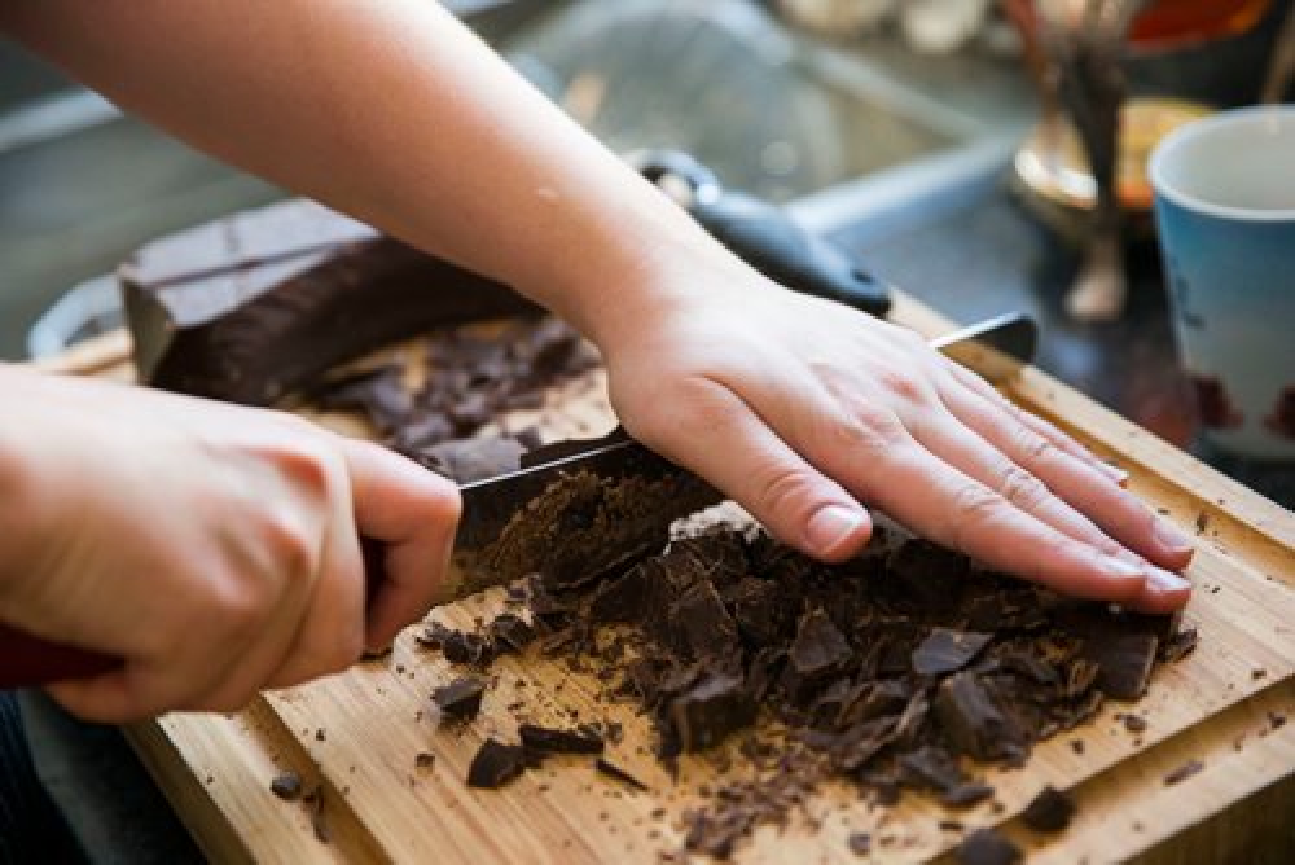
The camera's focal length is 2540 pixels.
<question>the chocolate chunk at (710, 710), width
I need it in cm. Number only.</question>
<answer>1.7</answer>
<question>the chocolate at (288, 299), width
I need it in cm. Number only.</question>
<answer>6.9</answer>
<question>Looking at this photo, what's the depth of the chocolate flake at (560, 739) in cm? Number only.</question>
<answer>73.9</answer>
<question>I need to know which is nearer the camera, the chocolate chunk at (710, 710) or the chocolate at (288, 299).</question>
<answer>chocolate chunk</answer>
